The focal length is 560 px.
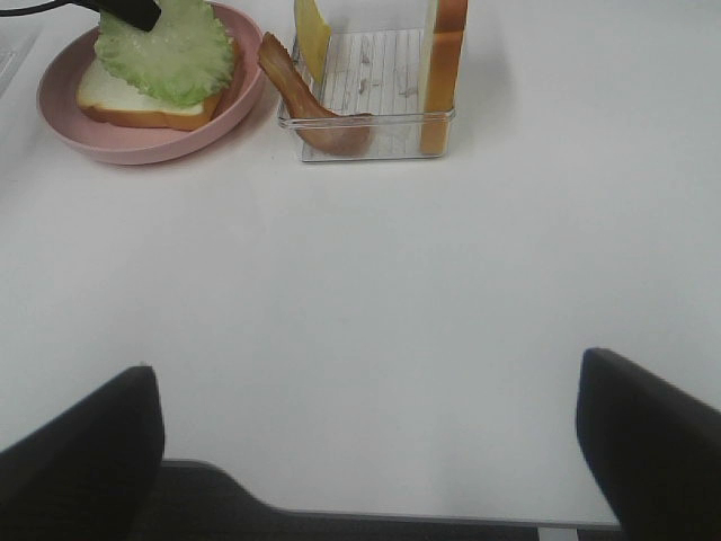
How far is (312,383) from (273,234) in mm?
122

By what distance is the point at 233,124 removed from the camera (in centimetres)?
47.6

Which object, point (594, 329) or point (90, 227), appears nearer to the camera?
point (594, 329)

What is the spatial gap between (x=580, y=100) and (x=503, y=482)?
1.018 ft

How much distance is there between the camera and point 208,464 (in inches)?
12.96

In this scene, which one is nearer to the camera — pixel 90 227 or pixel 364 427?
pixel 364 427

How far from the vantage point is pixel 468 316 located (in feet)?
1.194

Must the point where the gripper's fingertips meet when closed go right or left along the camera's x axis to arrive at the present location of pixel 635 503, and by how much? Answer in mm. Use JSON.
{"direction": "right", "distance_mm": 48}

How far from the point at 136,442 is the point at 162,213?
14.17 inches

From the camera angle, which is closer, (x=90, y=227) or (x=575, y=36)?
(x=90, y=227)

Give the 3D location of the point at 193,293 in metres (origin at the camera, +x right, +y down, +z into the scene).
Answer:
(-0.118, 0.031, 0.396)

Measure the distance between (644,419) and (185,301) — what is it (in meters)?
0.343

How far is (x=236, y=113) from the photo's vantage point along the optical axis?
47.1 centimetres

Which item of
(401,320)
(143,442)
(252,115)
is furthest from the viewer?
(252,115)

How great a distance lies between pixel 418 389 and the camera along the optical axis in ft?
1.116

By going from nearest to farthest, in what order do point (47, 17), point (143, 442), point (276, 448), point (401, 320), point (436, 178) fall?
1. point (143, 442)
2. point (276, 448)
3. point (401, 320)
4. point (436, 178)
5. point (47, 17)

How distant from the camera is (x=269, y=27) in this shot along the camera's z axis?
0.575 meters

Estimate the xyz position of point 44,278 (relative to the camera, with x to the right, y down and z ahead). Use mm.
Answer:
(-232, 21, 418)

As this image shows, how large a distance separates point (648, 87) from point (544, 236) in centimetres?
17.8

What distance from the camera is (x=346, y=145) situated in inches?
17.15

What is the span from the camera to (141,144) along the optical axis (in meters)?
0.483

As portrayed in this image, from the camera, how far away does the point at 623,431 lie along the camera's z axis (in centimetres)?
10.2

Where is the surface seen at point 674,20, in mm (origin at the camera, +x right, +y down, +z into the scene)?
(279, -204, 507)

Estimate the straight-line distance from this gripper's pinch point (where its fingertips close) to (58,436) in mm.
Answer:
57

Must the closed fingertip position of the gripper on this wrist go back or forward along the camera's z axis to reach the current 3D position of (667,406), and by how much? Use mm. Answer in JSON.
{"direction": "back", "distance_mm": 29}

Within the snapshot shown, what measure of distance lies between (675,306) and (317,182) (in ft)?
0.861

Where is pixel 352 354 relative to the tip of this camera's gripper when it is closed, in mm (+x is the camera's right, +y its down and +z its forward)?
(-6, 35, 237)
